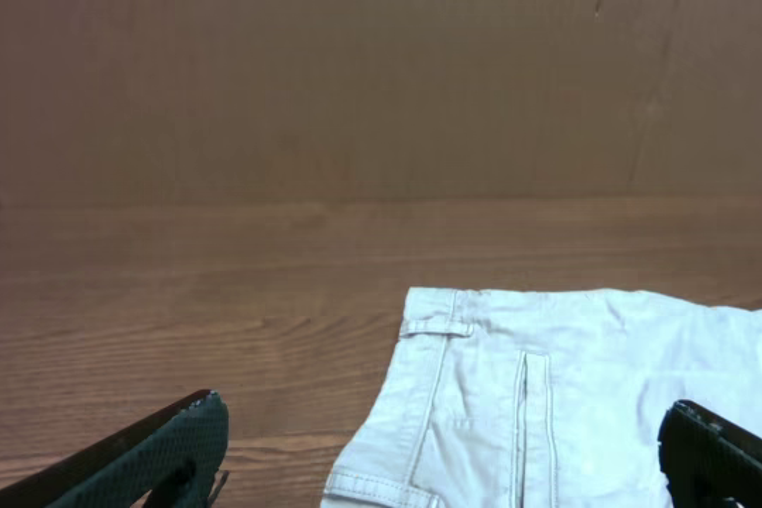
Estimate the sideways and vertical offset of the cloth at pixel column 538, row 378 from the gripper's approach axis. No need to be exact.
It's 7 cm right and 16 cm down in the gripper's frame.
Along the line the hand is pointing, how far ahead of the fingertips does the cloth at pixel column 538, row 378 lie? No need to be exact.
Approx. 19 cm.
